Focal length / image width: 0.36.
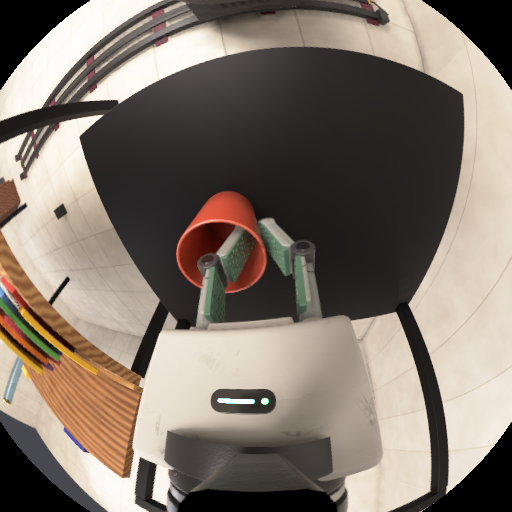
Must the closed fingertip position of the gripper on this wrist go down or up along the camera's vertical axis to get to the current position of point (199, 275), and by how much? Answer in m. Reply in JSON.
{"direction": "down", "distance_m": 0.034}

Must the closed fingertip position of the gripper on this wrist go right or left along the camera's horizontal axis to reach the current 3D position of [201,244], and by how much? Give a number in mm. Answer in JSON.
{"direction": "left", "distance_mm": 57}

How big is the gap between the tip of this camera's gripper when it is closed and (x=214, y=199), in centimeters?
5.7

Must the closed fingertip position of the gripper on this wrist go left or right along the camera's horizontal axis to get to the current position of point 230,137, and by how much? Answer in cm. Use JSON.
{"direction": "left", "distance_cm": 2.7}

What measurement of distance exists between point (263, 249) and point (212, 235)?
0.326 ft

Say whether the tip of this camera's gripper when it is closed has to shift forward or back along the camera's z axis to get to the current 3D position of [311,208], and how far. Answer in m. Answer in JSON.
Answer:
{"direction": "forward", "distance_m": 0.044}

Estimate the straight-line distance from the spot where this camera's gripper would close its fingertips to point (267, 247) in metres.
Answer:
0.01

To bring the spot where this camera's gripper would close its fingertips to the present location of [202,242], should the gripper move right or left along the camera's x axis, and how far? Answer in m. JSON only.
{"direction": "left", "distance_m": 0.057}

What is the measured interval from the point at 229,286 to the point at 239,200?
0.266 feet

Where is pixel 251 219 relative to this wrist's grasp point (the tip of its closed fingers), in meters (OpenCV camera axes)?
(-0.005, -0.013, -0.012)

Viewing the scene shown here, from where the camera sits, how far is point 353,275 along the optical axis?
26.2 cm

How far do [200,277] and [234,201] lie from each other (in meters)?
0.07

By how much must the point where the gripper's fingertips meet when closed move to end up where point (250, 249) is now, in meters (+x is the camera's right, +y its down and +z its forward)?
(-0.006, 0.011, 0.000)

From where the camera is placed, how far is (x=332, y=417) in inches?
1.27

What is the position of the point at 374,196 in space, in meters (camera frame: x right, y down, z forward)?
(0.142, -0.072, 0.181)

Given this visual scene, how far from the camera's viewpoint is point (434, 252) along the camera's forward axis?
0.714 ft

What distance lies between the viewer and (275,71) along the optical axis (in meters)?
0.11

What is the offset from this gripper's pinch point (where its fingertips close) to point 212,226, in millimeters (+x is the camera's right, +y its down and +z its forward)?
(-52, -18, 51)

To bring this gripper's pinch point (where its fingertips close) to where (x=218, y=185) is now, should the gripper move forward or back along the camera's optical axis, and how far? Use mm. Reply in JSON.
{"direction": "forward", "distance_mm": 34}

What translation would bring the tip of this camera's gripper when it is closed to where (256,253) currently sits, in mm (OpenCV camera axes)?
(0, 14, 10)
